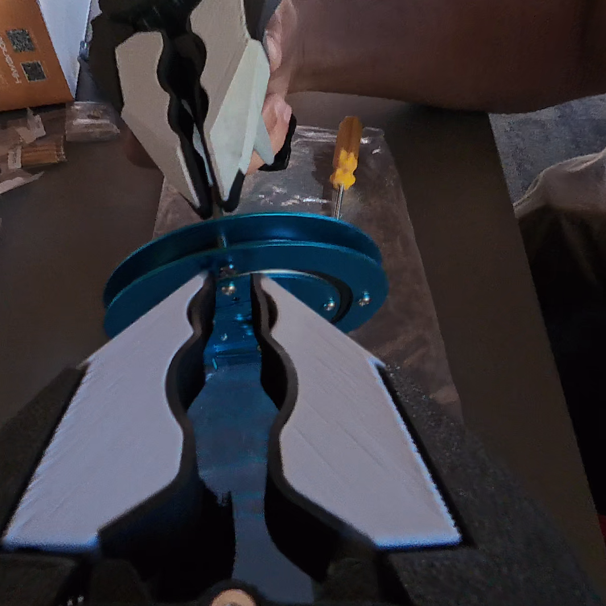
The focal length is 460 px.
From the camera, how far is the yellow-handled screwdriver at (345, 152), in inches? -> about 13.7 inches
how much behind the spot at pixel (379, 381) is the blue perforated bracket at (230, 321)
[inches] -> about 3.4 inches
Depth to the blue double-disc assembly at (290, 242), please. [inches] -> about 5.9 inches
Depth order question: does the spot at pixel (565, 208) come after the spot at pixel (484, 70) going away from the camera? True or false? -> true
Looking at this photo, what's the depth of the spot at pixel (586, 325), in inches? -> about 17.3 inches
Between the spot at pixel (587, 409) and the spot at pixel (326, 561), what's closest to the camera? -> the spot at pixel (326, 561)
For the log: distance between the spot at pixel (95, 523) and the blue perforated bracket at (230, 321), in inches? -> about 4.8 inches
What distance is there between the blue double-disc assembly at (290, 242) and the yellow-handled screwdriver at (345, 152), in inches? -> about 8.6 inches
